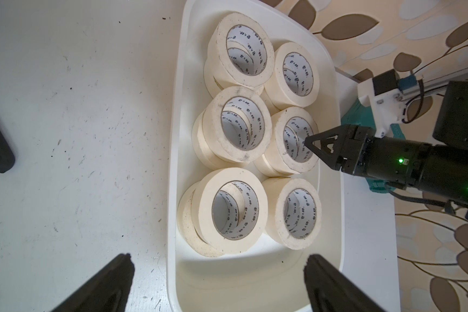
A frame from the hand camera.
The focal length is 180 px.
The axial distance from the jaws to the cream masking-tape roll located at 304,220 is 7.9 inches.
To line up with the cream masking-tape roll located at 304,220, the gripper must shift right.
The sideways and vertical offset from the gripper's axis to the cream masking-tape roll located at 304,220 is 6.4 inches to the right and 6.5 inches down.
